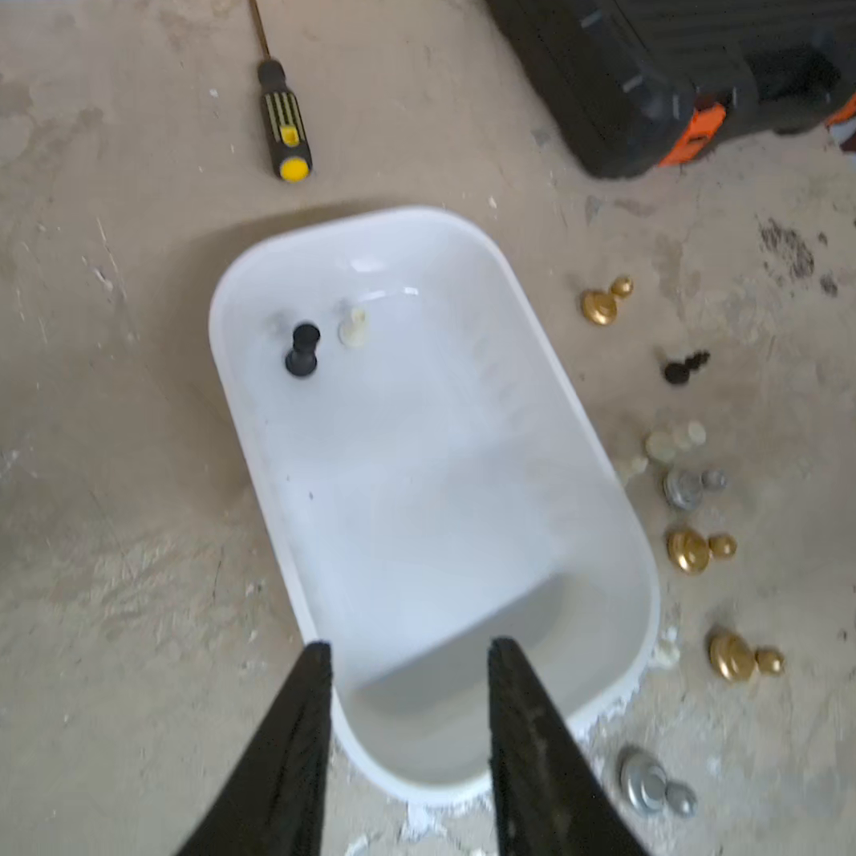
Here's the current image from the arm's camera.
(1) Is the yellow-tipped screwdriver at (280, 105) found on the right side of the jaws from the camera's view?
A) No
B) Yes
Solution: A
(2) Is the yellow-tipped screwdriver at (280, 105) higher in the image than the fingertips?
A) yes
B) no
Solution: A
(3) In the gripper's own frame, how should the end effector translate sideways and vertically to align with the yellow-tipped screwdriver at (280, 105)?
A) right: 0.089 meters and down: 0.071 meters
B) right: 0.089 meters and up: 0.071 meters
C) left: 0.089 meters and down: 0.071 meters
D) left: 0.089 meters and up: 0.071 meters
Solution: D
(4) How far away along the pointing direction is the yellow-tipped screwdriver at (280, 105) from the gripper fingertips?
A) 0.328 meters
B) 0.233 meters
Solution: A
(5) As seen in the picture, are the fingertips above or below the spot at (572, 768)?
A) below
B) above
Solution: B
